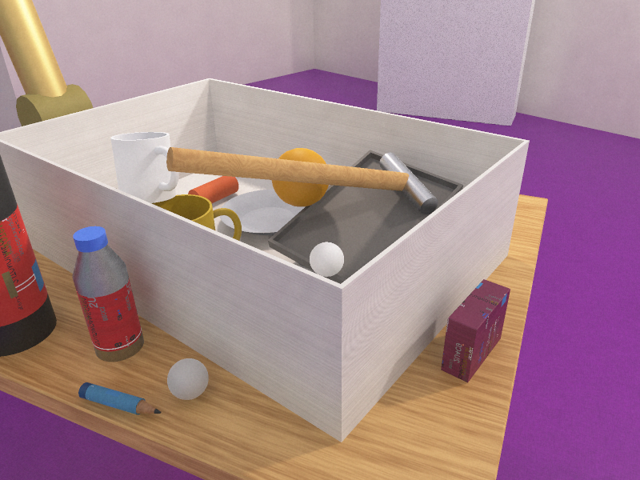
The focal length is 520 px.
What's the distance from my viewpoint to the marker at column 116, row 399? (Unit: centimeters) Answer: 50.5 centimetres.
Give the 3D distance separating the bottle at column 106, row 297 and the ball at column 187, row 378. (Unit: centimeters) Answer: 12.1 centimetres.
From the marker at column 116, row 399, how far is the spot at pixel column 71, row 102? (Unit: centimeters) Answer: 64.4 centimetres.
depth check: the cylinder at column 217, row 189 vs the bottle at column 106, row 297, which is farther Answer: The cylinder.
If you stretched a string from the spot at pixel column 326, row 145 straight to the cylinder at column 217, row 189, how long would it be? (Unit: centimeters) Answer: 19.8 centimetres.
